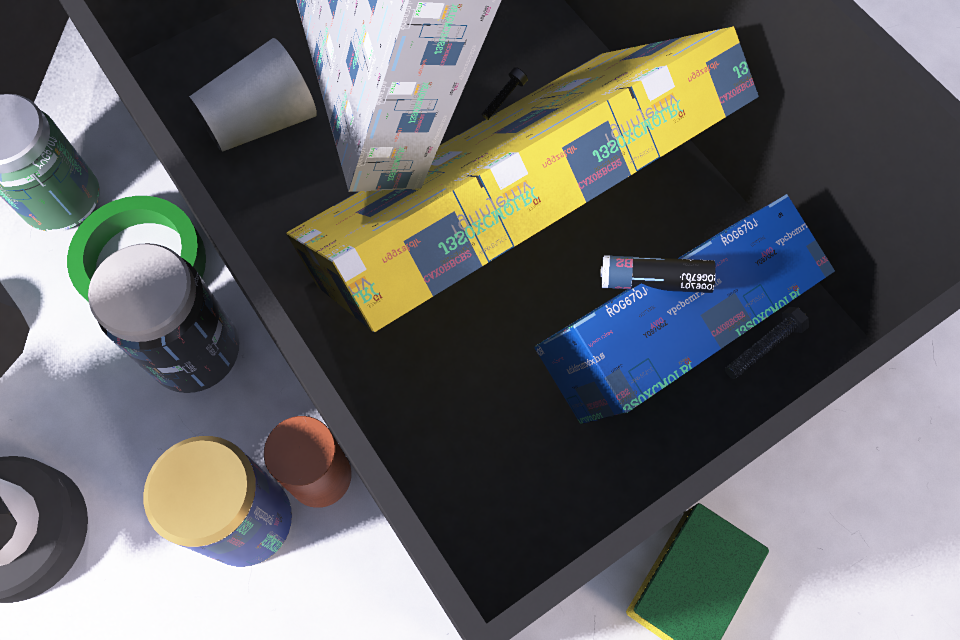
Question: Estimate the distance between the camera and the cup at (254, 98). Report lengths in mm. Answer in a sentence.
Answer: It's about 680 mm away.

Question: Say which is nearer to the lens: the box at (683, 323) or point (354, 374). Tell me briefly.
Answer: Going with the box at (683, 323).

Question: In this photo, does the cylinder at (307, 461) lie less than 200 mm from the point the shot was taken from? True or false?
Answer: false

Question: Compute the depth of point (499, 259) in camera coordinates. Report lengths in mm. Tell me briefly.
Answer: 696 mm from the camera.

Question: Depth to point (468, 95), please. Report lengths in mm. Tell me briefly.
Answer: Depth: 755 mm.

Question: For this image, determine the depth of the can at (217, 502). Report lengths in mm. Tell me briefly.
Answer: Maybe 503 mm.

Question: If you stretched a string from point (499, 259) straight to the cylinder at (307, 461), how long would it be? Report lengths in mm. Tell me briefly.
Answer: Around 238 mm.

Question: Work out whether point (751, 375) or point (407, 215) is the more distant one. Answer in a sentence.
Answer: My answer is point (751, 375).

